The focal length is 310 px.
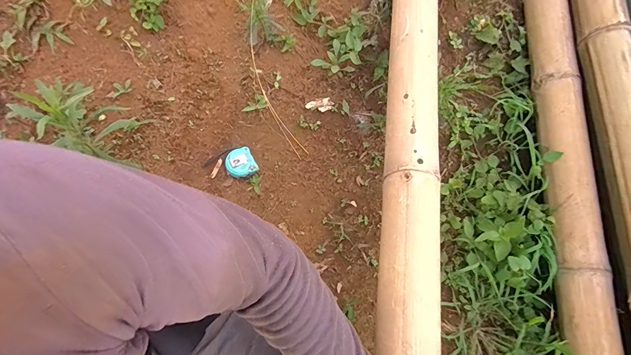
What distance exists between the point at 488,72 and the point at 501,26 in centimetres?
12.2

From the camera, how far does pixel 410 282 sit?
1.352 ft

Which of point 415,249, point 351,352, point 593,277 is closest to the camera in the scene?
point 351,352

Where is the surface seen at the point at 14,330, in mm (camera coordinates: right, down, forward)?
(-116, 59, 121)

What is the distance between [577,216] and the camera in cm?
55.4

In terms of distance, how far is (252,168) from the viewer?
62.3 cm

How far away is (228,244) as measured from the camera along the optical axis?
0.244m

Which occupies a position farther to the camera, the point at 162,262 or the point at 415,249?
the point at 415,249

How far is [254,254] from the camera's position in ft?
0.908

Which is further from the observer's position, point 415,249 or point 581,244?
point 581,244

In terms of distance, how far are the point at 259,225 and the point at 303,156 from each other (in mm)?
383

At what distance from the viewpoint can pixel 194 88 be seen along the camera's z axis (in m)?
0.685

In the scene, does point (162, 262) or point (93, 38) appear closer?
point (162, 262)

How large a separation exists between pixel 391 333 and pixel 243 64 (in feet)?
1.943

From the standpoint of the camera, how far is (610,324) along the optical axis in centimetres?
48.8

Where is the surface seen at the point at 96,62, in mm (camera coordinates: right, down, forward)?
(-473, -249, 675)

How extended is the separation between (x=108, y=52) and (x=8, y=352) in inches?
28.84

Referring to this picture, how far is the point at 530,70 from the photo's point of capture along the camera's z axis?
27.52 inches

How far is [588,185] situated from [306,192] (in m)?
0.516

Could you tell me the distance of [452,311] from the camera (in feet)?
2.032

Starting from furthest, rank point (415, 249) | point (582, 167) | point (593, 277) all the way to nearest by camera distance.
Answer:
1. point (582, 167)
2. point (593, 277)
3. point (415, 249)

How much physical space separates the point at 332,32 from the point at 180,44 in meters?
0.332

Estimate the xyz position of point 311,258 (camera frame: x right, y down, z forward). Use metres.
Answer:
(-0.008, 0.158, 0.612)
